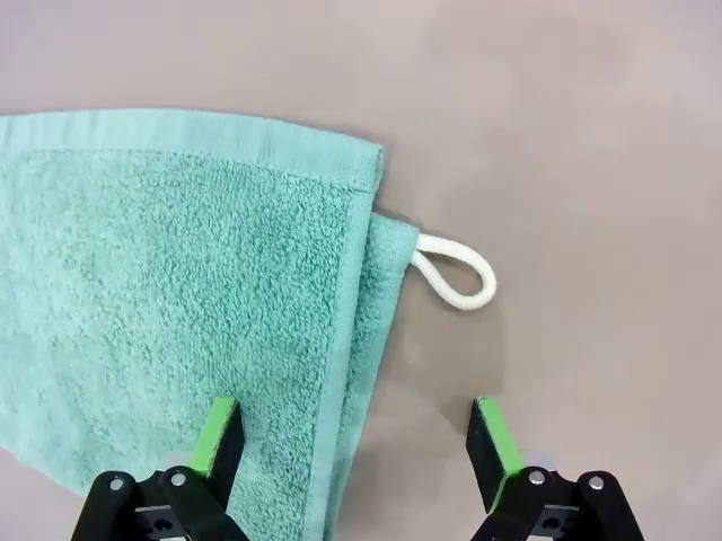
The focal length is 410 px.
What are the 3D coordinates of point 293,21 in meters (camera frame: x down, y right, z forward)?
(-0.088, -0.024, 0.119)

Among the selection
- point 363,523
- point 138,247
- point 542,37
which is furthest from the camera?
point 363,523

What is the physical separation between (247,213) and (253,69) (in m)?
0.050

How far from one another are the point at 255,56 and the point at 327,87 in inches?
1.12

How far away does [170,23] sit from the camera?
0.395ft

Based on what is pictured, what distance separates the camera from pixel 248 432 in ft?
0.499

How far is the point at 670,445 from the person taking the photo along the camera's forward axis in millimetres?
144

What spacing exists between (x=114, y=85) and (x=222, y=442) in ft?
0.448

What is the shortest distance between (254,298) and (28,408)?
0.531ft

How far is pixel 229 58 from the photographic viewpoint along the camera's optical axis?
12.3 cm

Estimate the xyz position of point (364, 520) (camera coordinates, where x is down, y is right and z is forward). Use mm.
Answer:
(107, 1, 158)

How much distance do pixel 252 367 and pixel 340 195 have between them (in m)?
0.070

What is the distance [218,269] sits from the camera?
0.449 ft

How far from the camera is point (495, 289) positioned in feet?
0.440

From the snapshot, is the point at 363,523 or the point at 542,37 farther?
the point at 363,523

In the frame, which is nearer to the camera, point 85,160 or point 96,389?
point 85,160

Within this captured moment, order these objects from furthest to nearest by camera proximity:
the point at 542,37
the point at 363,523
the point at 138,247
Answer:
the point at 363,523 > the point at 138,247 > the point at 542,37

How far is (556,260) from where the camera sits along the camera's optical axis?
131 mm

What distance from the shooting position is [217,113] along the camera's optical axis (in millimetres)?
127

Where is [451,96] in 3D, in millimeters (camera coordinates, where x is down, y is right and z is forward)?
(-59, 29, 122)

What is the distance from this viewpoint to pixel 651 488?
15.0 cm

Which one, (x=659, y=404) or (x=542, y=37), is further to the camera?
(x=659, y=404)

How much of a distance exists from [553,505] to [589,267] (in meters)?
0.086
